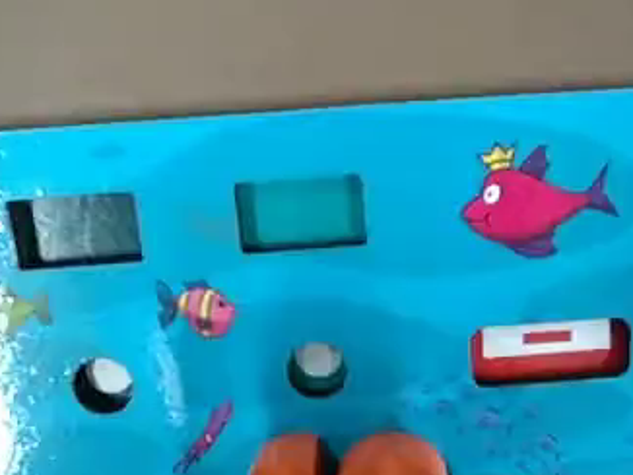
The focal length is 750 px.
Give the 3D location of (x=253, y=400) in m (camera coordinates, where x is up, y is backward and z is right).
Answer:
(-0.035, -0.161, -0.013)

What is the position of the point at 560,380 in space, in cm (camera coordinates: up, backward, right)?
(-3.1, -15.6, 5.2)

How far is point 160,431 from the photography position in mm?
164

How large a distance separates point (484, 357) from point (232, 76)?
77mm

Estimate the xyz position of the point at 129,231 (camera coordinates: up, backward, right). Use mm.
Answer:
(1, -159, -37)

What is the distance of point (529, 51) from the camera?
146mm

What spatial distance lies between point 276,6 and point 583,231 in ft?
0.248

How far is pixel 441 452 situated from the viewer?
16.0cm

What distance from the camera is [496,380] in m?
0.157

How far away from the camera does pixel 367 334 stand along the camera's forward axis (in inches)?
6.17

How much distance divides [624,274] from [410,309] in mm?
45

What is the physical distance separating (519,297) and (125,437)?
89 millimetres

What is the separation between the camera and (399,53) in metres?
0.149

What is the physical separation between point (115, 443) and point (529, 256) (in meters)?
0.096

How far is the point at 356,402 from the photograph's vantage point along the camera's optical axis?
160mm

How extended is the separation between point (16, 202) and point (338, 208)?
2.52 inches

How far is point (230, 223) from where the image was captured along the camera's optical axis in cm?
15.5

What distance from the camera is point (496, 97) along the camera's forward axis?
14.6 cm
